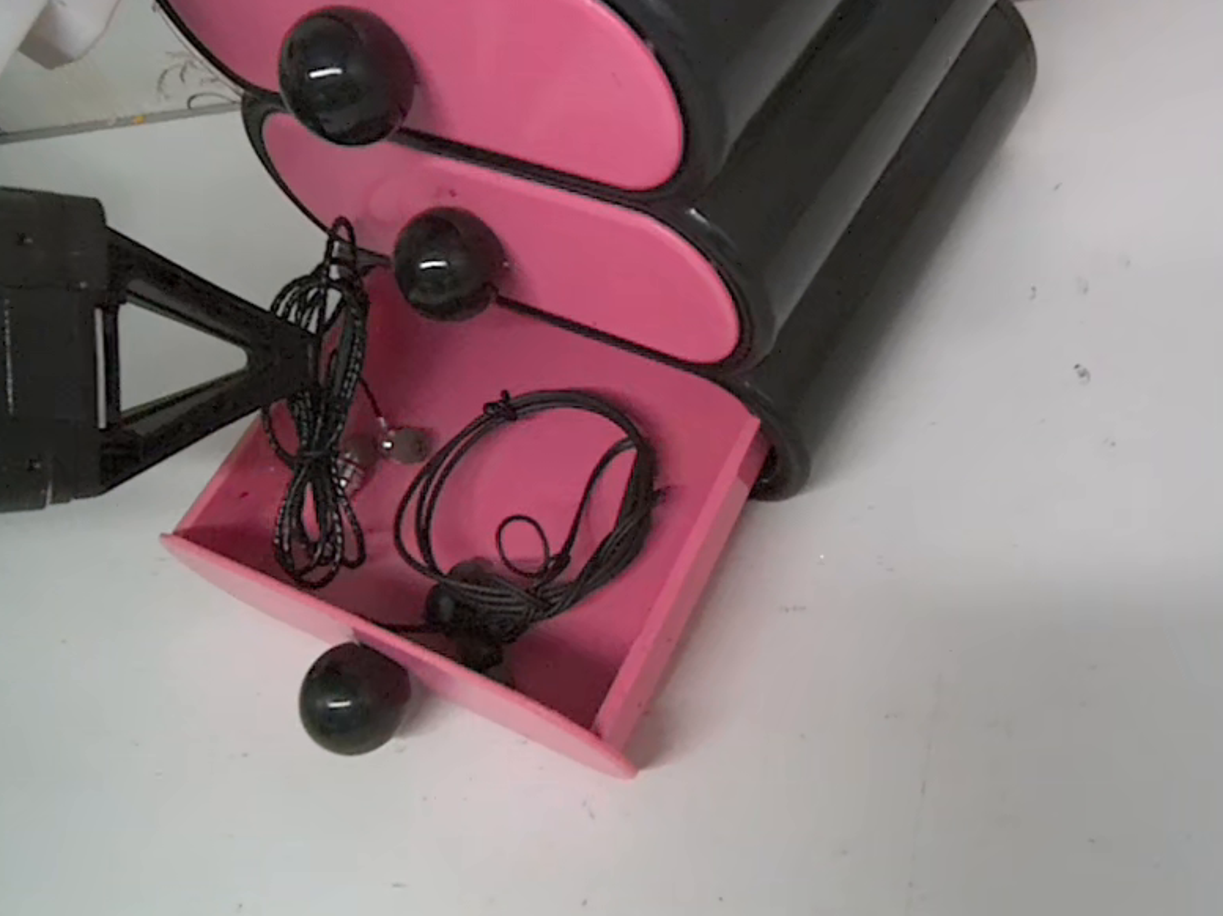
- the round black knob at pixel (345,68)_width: 0.03 m
